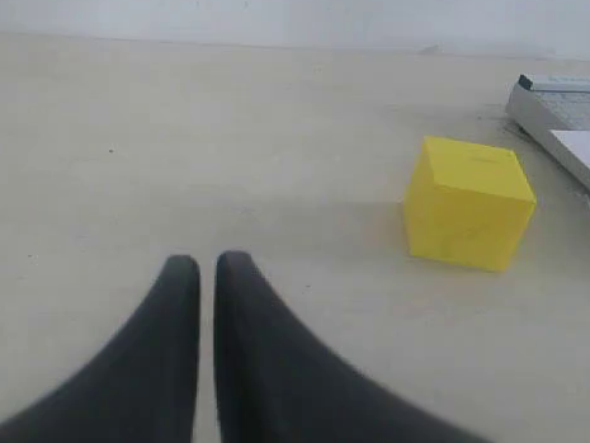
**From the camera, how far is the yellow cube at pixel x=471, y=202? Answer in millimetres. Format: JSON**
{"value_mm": 388}

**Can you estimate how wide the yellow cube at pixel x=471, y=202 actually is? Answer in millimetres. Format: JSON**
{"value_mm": 82}

